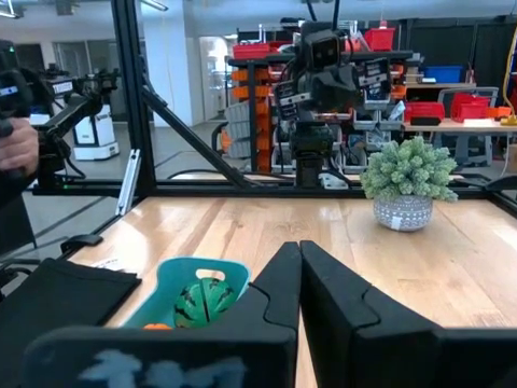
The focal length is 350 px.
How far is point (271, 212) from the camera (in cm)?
65.6
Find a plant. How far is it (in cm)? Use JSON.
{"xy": [408, 170], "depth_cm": 51.5}
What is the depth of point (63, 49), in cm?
434.2
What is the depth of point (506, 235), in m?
0.53
